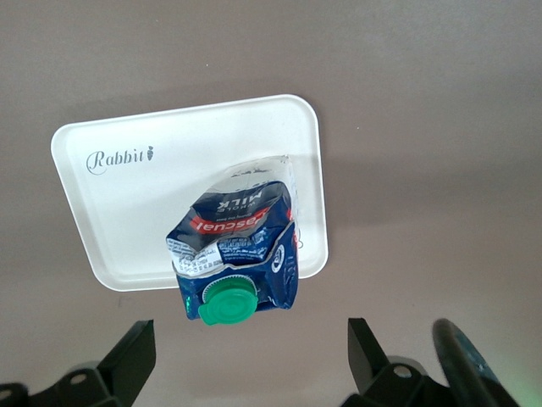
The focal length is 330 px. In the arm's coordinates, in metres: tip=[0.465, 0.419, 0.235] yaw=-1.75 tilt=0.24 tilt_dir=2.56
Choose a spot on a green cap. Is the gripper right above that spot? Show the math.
Green cap: pixel (230, 298)
Where the gripper would land: (258, 290)
Gap right in the image ≈ -0.016 m
Gap up in the image ≈ -0.003 m
Image right, in the arm's axes = (cos(yaw), sin(yaw)) = (cos(-1.75), sin(-1.75)) = (-0.178, -0.984)
Image up, in the arm's axes = (-sin(yaw), cos(yaw)) = (0.984, -0.178)
Move = gap right × image right + gap up × image up = -0.016 × (-0.178, -0.984) + (-0.003) × (0.984, -0.178) = (0.000, 0.016) m
Target = tip + move = (0.465, 0.419) + (0.000, 0.016) = (0.465, 0.435) m
Length of the move = √(0.000² + 0.016²) = 0.016 m
Lined up (within 0.02 m)? 0.016 < 0.02, so yes
